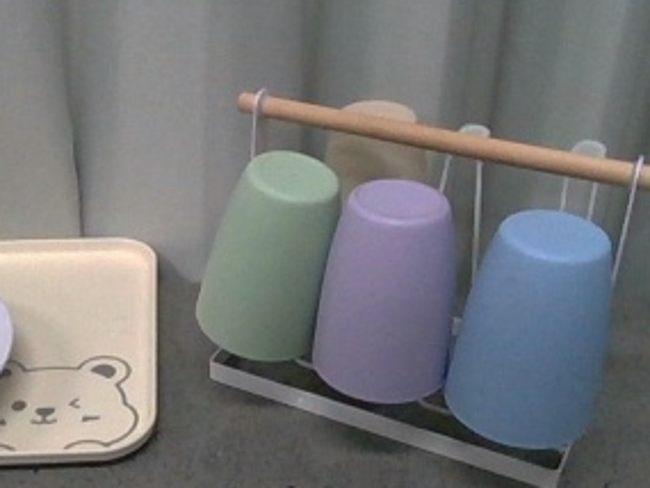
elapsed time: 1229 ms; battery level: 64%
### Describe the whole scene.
Several pastel cups hang upside down on a rack with a wooden bar, standing on a dark grey surface. To the left is a cream tray with a cartoon animal face on it, partly out of view. A pale grey-green curtain hangs behind everything.

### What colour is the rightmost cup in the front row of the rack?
Light blue.

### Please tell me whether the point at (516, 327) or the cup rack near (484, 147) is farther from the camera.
the cup rack near (484, 147)

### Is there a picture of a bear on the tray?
Yes, a winking bear is drawn on the tray.

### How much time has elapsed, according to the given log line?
1229 ms

